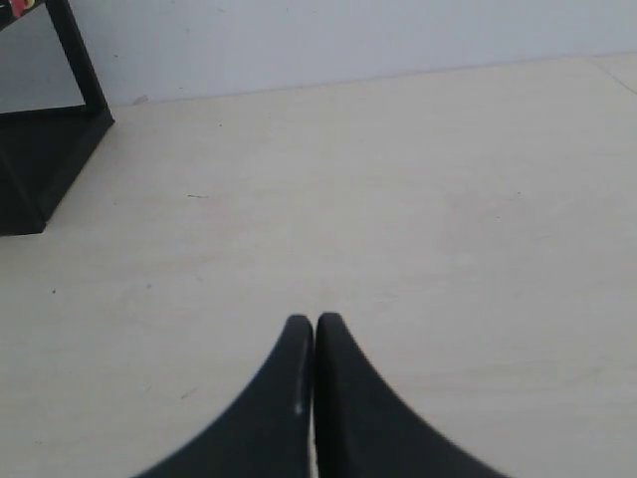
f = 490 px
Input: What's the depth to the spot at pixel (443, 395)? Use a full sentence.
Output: From the lens, the spot at pixel (443, 395) is about 0.287 m away.
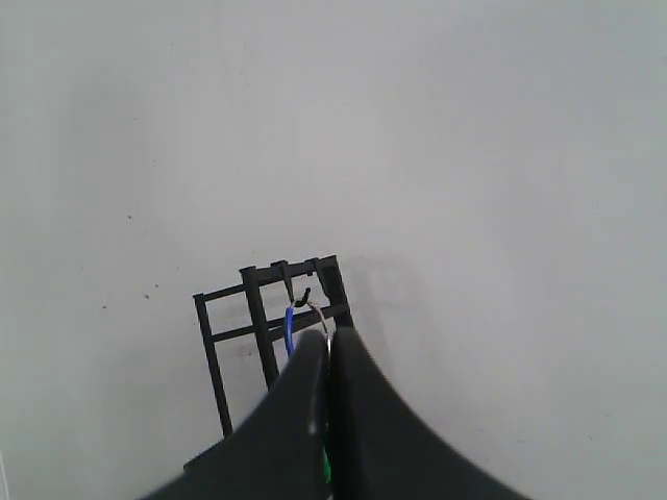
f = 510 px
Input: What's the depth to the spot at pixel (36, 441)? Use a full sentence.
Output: From the lens, the spot at pixel (36, 441) is about 0.939 m away.
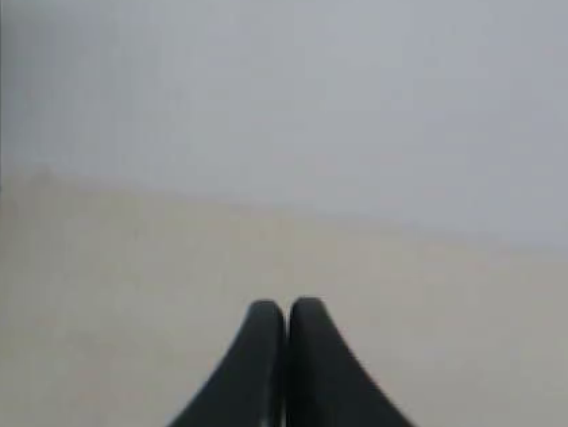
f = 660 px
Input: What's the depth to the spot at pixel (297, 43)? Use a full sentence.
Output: From the lens, the spot at pixel (297, 43) is about 0.641 m away.
